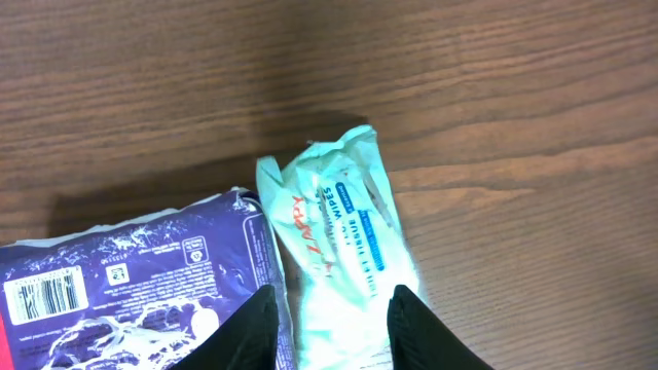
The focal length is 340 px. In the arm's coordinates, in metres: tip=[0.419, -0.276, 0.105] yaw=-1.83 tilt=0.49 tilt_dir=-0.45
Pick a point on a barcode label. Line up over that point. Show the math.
Barcode label: at (46, 294)
Spot straight below the gripper: (315, 259)
Error right in the picture ≈ -0.113 m
Error up in the picture ≈ -0.011 m
Picture right, in the arm's axes = (cos(yaw), sin(yaw)) = (cos(-1.83), sin(-1.83)) = (-0.256, -0.967)
Picture up, in the arm's axes = (-sin(yaw), cos(yaw)) = (0.967, -0.256)
Move = error right × picture right + error up × picture up = -0.113 × (-0.256, -0.967) + (-0.011) × (0.967, -0.256) = (0.018, 0.112) m
Goal = tip + move = (0.419, -0.276) + (0.018, 0.112) = (0.437, -0.164) m
Length of the move = √(0.018² + 0.112²) = 0.113 m
Lined up already (within 0.02 m)? 0.113 ≥ 0.02, so no
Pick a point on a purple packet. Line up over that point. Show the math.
Purple packet: at (117, 297)
Spot straight below the gripper: (315, 259)
Error right in the picture ≈ -0.084 m
Error up in the picture ≈ -0.013 m
Picture right, in the arm's axes = (cos(yaw), sin(yaw)) = (cos(-1.83), sin(-1.83)) = (-0.256, -0.967)
Picture up, in the arm's axes = (-sin(yaw), cos(yaw)) = (0.967, -0.256)
Move = error right × picture right + error up × picture up = -0.084 × (-0.256, -0.967) + (-0.013) × (0.967, -0.256) = (0.009, 0.085) m
Goal = tip + move = (0.419, -0.276) + (0.009, 0.085) = (0.428, -0.191) m
Length of the move = √(0.009² + 0.085²) = 0.085 m
Lined up already (within 0.02 m)? 0.085 ≥ 0.02, so no
